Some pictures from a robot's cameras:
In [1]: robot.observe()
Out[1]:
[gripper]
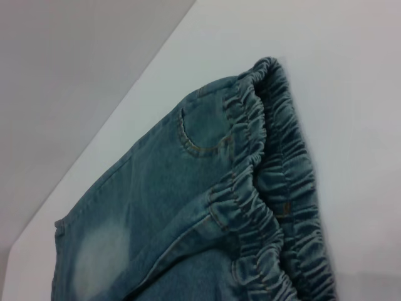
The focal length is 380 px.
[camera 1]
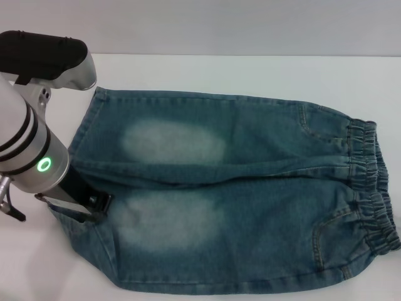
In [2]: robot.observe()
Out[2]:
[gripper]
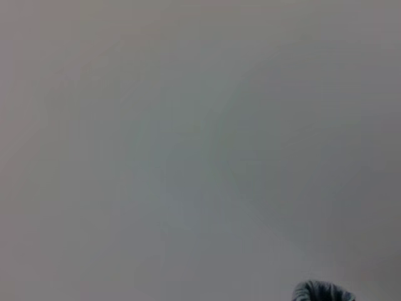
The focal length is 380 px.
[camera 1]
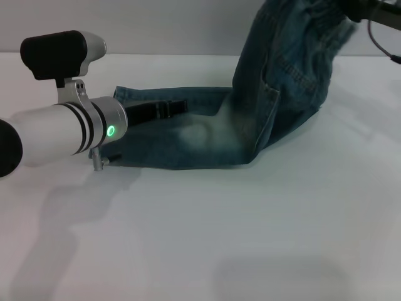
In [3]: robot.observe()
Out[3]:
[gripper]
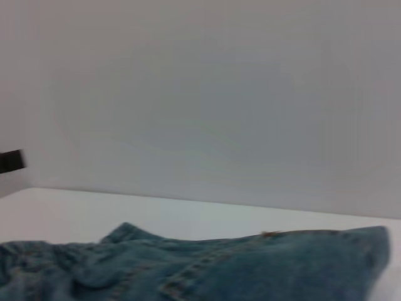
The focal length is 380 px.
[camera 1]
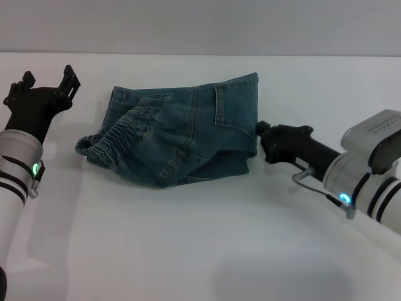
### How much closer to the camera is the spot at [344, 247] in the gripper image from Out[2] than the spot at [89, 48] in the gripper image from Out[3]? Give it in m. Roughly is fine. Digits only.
0.20

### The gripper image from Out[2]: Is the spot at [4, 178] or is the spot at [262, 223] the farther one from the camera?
spot at [4, 178]

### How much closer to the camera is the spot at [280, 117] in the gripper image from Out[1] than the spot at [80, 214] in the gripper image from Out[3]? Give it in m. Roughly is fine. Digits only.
0.20

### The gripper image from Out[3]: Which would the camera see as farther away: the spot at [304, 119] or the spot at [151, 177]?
spot at [151, 177]

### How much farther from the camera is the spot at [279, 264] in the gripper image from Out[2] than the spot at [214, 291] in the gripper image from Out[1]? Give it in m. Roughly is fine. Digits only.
0.07

